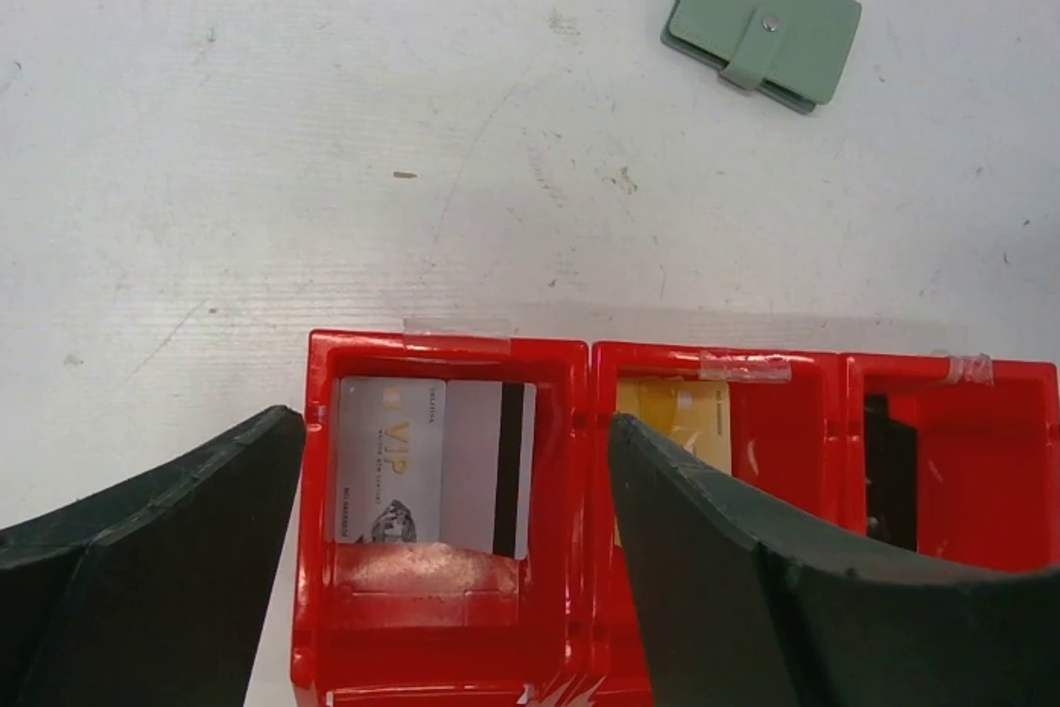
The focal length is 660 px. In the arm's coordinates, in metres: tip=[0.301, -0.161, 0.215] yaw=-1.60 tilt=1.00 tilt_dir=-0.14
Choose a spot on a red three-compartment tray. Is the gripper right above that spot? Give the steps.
Red three-compartment tray: at (435, 624)
Spot straight below the gripper: (401, 421)
Gap right in the picture ≈ 0.020 m
Gap up in the picture ≈ -0.106 m
Picture right, in the arm's axes = (cos(yaw), sin(yaw)) = (cos(-1.60), sin(-1.60)) = (-0.029, -1.000)
Picture up, in the arm's axes = (-sin(yaw), cos(yaw)) = (1.000, -0.029)
Move = gap right × picture right + gap up × picture up = 0.020 × (-0.029, -1.000) + (-0.106) × (1.000, -0.029) = (-0.107, -0.017) m
New position = tip + move = (0.301, -0.161) + (-0.107, -0.017) = (0.194, -0.178) m
Distance to move = √((-0.107)² + (-0.017)²) = 0.108 m
Lined up (within 0.02 m)? 0.108 ≥ 0.02, so no
